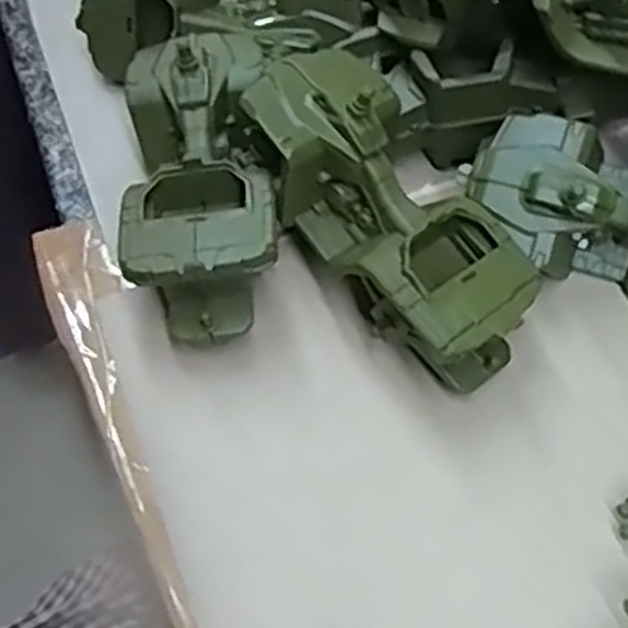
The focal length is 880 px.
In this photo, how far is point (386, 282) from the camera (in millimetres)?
410

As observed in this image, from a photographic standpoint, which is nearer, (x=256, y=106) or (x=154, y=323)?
(x=256, y=106)

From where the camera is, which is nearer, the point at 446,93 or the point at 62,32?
the point at 446,93

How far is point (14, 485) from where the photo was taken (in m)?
1.185

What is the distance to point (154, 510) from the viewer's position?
424 mm

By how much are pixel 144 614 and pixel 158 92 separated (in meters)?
0.318

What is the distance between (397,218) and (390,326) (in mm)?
56

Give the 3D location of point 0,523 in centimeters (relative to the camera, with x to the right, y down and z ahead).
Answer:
(-41.5, 27.6, 117.3)

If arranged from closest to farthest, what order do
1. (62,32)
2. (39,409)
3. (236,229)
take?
(236,229)
(62,32)
(39,409)

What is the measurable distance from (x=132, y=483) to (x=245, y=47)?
0.819 feet

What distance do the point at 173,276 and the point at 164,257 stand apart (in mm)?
11

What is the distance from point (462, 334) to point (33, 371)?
38.99 inches

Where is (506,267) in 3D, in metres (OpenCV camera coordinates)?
(0.094, -0.023, 0.429)

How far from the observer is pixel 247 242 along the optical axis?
0.416m

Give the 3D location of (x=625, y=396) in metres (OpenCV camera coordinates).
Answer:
(0.158, 0.041, 0.453)

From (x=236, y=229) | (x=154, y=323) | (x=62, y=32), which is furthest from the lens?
(x=62, y=32)

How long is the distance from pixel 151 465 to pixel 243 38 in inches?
9.76

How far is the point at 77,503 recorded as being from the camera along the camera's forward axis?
1.187 m

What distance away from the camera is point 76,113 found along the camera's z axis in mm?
560

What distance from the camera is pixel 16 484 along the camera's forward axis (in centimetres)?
118.6

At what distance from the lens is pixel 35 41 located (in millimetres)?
596

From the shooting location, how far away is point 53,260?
0.491m

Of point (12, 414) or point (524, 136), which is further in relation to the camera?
point (12, 414)
